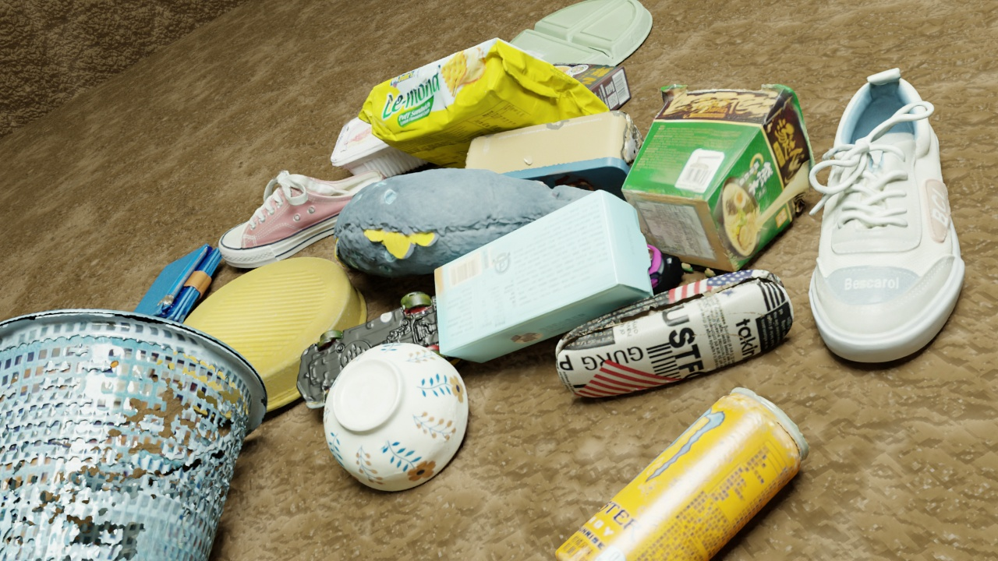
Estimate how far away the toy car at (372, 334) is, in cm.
62.1
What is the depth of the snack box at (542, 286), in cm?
54.4
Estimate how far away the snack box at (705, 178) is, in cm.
55.9
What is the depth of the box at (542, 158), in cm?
67.9
